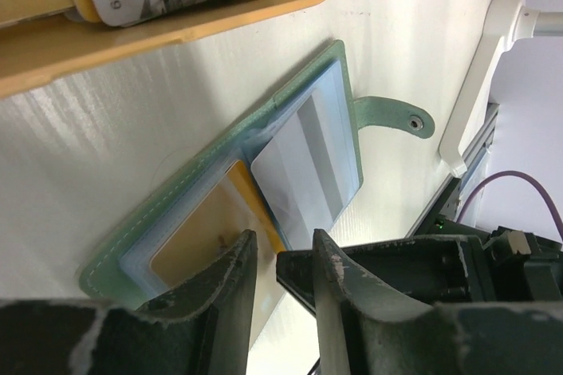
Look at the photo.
Which way should the end effector shift to line up with the card holder at (106,282), left or right?

left

Hey, is the tan tray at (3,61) within 200 millimetres of your fingertips right now? (Y/N)

Y

Find the distance between the card holder at (106,282) and the camera.

109 millimetres

